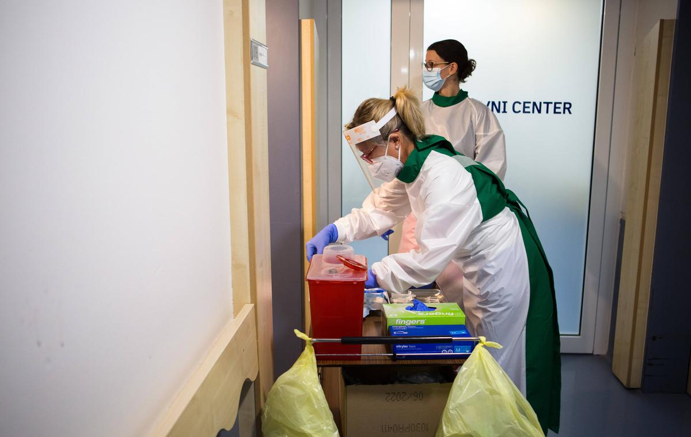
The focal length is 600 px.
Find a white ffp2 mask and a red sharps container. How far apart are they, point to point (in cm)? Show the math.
White ffp2 mask: pixel (386, 166), depth ≈ 201.2 cm
Red sharps container: pixel (337, 298), depth ≈ 161.6 cm
Difference in the image plane ≈ 41.9 cm
Depth difference = 201.2 - 161.6 = 39.6 cm
Distance = sqrt(difference in the image plane^2 + depth difference^2) = sqrt(41.9^2 + 39.6^2) = 57.7 cm
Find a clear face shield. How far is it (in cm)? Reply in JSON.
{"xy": [363, 137], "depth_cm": 195.0}
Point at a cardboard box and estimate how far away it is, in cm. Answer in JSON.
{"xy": [421, 316], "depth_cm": 163.4}
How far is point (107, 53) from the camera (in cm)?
98.3
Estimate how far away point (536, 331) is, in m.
2.072
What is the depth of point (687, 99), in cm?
265.0
